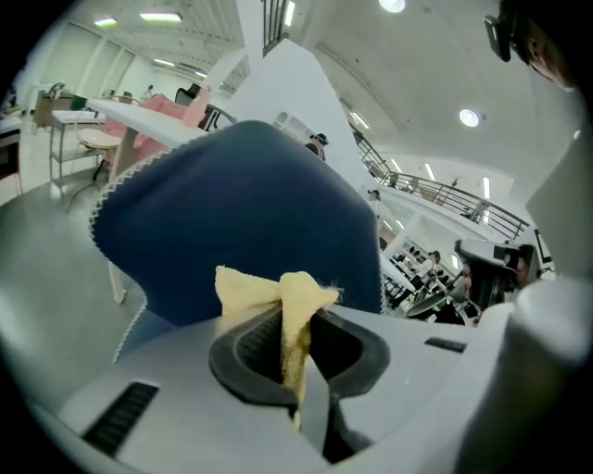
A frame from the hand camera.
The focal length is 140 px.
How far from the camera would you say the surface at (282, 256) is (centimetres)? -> 11.9
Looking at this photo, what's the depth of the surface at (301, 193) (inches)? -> 6.8
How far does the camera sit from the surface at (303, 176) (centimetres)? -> 17.9
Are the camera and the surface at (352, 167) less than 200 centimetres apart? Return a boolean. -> False
